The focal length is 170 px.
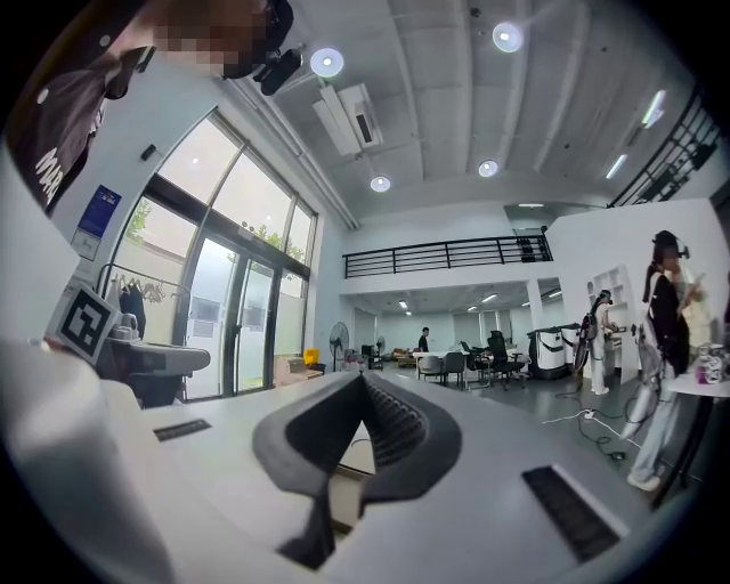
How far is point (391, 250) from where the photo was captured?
4.911 metres

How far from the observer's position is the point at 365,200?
577.1 centimetres

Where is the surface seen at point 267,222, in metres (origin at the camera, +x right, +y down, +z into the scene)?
(-1.953, -1.260, 3.004)

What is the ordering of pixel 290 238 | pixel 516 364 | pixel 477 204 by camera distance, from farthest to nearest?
pixel 477 204 > pixel 290 238 > pixel 516 364

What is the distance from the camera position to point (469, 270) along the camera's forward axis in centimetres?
399.3

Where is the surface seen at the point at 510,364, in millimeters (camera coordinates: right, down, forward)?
(2848, 1540, 2638)

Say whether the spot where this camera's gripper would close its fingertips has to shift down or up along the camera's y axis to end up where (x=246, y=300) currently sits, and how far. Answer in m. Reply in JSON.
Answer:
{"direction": "down", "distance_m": 0.170}

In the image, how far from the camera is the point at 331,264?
4600 mm

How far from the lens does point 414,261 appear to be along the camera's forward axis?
4.658 metres

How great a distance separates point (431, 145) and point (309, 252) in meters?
4.491

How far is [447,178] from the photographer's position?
482.1 cm

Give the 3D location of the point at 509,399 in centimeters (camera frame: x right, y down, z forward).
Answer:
(237.0, 188.0, 204.6)

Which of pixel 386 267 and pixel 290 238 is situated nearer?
pixel 290 238

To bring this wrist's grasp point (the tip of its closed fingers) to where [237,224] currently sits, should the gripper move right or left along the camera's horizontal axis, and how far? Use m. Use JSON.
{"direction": "left", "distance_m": 2.050}

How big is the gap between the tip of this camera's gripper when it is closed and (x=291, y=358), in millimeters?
3146

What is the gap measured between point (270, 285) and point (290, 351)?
1396 mm

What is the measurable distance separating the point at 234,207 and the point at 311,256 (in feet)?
6.980

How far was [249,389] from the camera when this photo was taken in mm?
2198

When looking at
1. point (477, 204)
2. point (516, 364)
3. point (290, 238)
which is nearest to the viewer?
point (516, 364)

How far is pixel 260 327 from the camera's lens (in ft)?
8.679

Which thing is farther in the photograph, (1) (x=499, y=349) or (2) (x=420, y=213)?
(2) (x=420, y=213)

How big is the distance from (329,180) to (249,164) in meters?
1.858

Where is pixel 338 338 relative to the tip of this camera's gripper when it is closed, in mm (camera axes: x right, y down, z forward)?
(-558, 975, 3214)

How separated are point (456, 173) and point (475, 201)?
3.614 feet

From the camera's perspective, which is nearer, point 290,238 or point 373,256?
point 290,238

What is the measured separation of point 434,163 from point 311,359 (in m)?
6.175

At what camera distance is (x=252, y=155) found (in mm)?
2551
